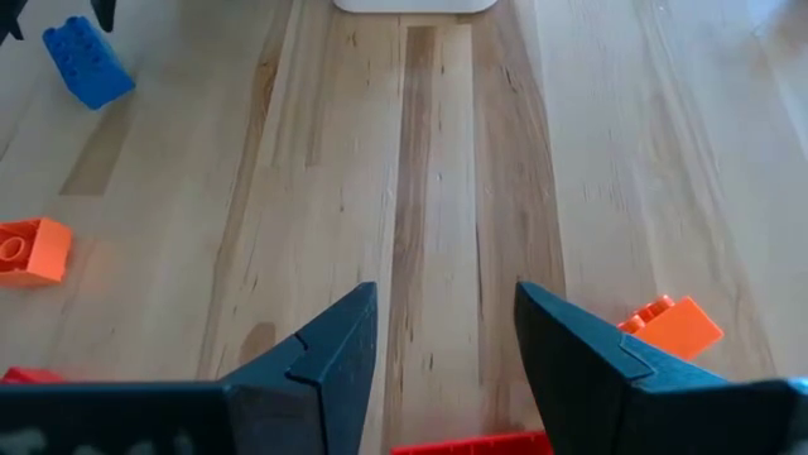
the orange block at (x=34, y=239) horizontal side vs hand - left
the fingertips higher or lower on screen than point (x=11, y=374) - higher
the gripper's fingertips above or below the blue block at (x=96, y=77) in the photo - below
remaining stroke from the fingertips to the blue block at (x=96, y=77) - 18.8 centimetres
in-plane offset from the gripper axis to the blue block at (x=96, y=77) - left by 21.7 centimetres, up by 5.5 centimetres
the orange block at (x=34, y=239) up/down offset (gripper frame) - down by 2.7 centimetres
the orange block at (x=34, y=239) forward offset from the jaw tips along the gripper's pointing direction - 11.0 centimetres
